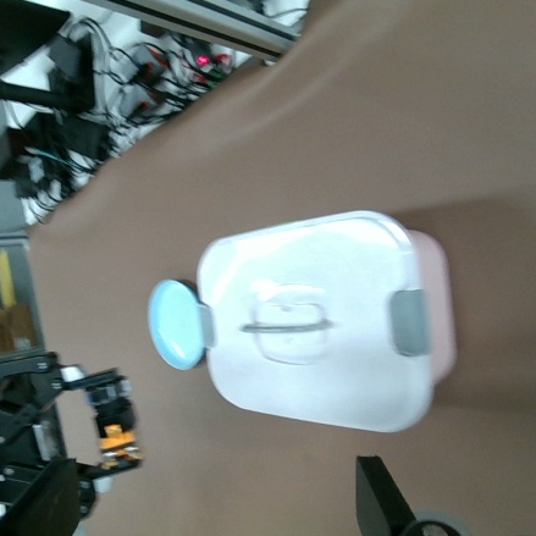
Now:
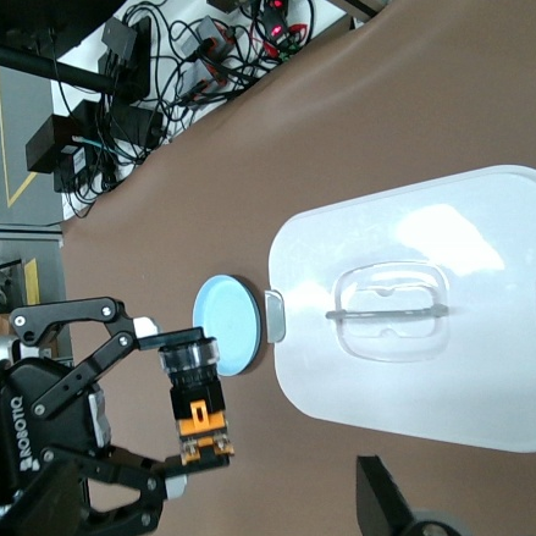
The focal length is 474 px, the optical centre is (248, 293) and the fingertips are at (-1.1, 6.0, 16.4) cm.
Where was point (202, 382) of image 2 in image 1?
[116, 411]
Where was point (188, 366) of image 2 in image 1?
[106, 401]
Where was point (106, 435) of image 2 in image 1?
[52, 451]
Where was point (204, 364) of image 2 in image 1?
[117, 398]
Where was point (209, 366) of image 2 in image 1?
[120, 399]
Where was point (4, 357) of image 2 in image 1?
out of view
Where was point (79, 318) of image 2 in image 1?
[23, 371]
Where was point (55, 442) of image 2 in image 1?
[13, 461]
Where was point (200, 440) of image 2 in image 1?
[116, 452]
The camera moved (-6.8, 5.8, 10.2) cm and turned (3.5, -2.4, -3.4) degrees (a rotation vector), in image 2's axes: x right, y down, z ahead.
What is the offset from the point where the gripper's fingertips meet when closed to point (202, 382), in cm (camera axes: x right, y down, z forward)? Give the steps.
Match in image 1: (116, 411)
Lens distortion: small
With the camera's turn undone = (116, 411) rotated by (-3.5, 2.4, 3.4) degrees = (128, 433)
Disparity in x = 128 - 202 = -74 px
Pixels from centre = 128 - 248 = -120 px
Depth = (focal length × move right - pixels from centre × move ahead) / disparity = (474 × (-6.8) - (-120) × 10.2) / (-74) = (-3223.2 - (-1224)) / (-74) = -1999.2 / (-74) = 27.0 cm
Right of the camera = (x - centre x) × depth / focal length = (202 - 248) × 27.0 / 474 = -2.6 cm
Down from the camera = (y - centre y) × depth / focal length = (382 - 293) × 27.0 / 474 = 5.1 cm
From the fingertips = (right, down, depth) - fingertips = (-2.6, 5.1, 27.0) - (-1.1, 6.0, 16.4) = (-1.5, -0.9, 10.6) cm
If I closed now, would that point be between the fingertips? no
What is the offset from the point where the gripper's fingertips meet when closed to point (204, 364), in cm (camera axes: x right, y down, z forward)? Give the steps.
Match in image 1: (117, 398)
Lens distortion: small
With the camera's turn undone = (117, 398) rotated by (-3.5, 2.4, 3.4) degrees = (129, 420)
Disparity in x = 129 - 204 = -75 px
Pixels from centre = 129 - 248 = -119 px
Depth = (focal length × move right - pixels from centre × move ahead) / disparity = (474 × (-6.8) - (-119) × 10.2) / (-75) = (-3223.2 - (-1213.8)) / (-75) = -2009.4 / (-75) = 26.8 cm
Right of the camera = (x - centre x) × depth / focal length = (204 - 248) × 26.8 / 474 = -2.5 cm
Down from the camera = (y - centre y) × depth / focal length = (364 - 293) × 26.8 / 474 = 4.0 cm
From the fingertips = (right, down, depth) - fingertips = (-2.5, 4.0, 26.8) - (-1.1, 6.0, 16.4) = (-1.4, -2.0, 10.4) cm
If I closed now, would that point be between the fingertips? no
